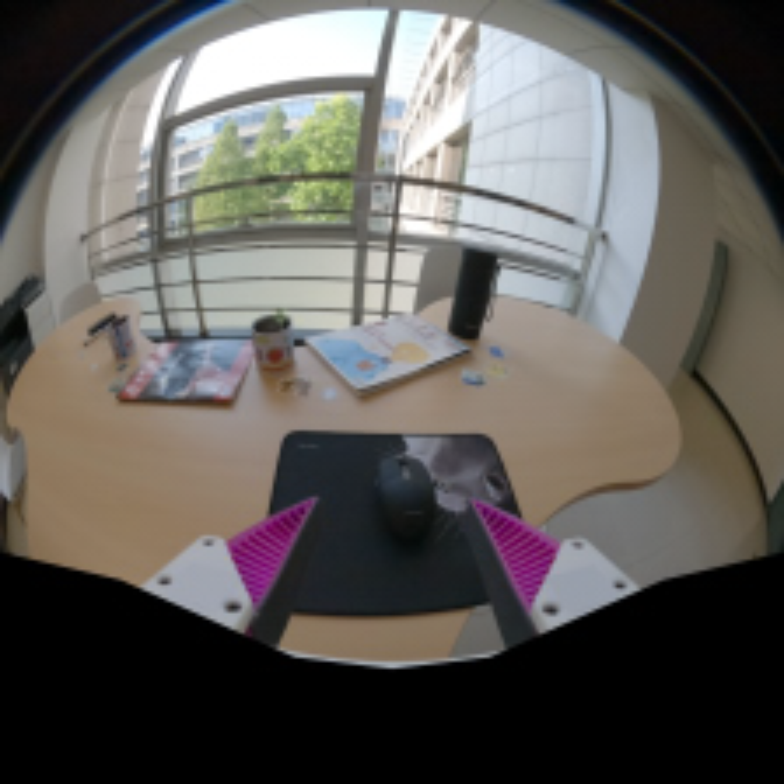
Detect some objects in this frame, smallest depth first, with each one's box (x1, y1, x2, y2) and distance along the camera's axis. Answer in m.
black mouse pad: [270, 430, 522, 616], 0.273 m
black computer mouse: [374, 455, 438, 542], 0.309 m
pen holder: [252, 315, 294, 371], 0.464 m
red magazine: [119, 340, 252, 402], 0.499 m
small puzzle piece: [462, 368, 486, 385], 0.569 m
white book: [304, 315, 469, 396], 0.573 m
small puzzle piece: [486, 360, 508, 382], 0.601 m
black cylindrical speaker: [448, 248, 497, 340], 0.620 m

